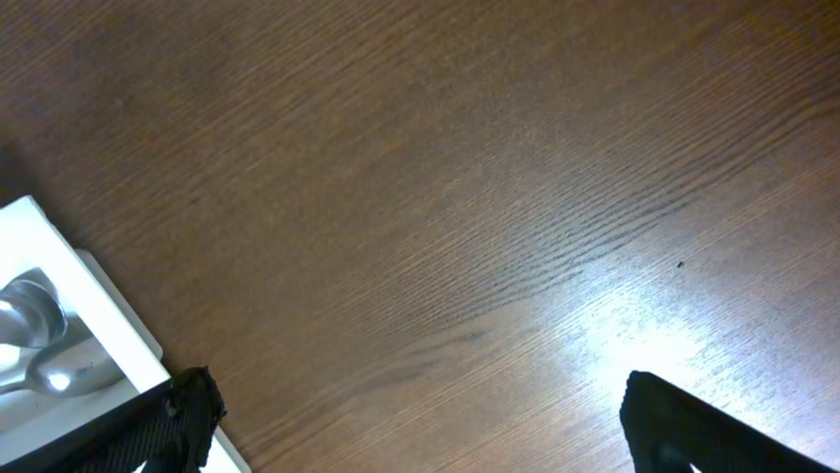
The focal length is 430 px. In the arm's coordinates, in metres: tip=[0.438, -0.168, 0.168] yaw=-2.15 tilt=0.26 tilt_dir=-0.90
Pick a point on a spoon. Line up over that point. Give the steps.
Spoon: at (71, 369)
Spot straight below the gripper: (393, 241)
Gap right in the picture ≈ -0.190 m
Gap up in the picture ≈ -0.073 m
Picture right, in the arm's axes = (cos(yaw), sin(yaw)) = (cos(-2.15), sin(-2.15)) = (-0.547, -0.837)
Picture up, in the arm's axes = (-sin(yaw), cos(yaw)) = (0.837, -0.547)
Move = gap right × picture right + gap up × picture up = -0.190 × (-0.547, -0.837) + (-0.073) × (0.837, -0.547) = (0.043, 0.199) m
Goal = tip + move = (0.438, -0.168) + (0.043, 0.199) = (0.481, 0.031) m
Length of the move = √(0.043² + 0.199²) = 0.204 m
Already lined up (within 0.02 m)? 0.204 ≥ 0.02, so no
